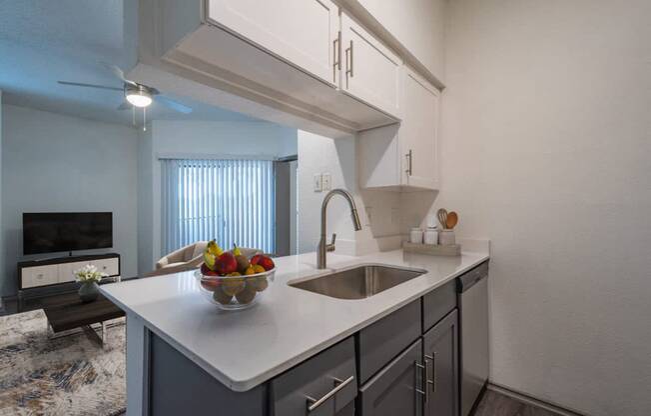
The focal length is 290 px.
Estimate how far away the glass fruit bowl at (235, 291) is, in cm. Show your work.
Edge pixels: (194, 273), (275, 272)
Real size across the line of sight ≈ 21.8 cm
Size in the image = √((275 - 194)² + (273 - 272)²) = 81 px
Depth = focal length · real size / size in the image = 290 · 21.8 / 81 = 78.0 cm
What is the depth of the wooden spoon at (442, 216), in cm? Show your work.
Edge pixels: (443, 208), (442, 228)
Real size across the line of sight ≈ 13.6 cm
Size in the image = √((443 - 442)² + (228 - 208)²) = 20 px
Depth = focal length · real size / size in the image = 290 · 13.6 / 20 = 197.2 cm
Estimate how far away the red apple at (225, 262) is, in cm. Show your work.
Edge pixels: (226, 251), (225, 274)
Real size across the line of sight ≈ 6.1 cm
Size in the image = √((226 - 225)² + (274 - 251)²) = 23 px
Depth = focal length · real size / size in the image = 290 · 6.1 / 23 = 76.9 cm
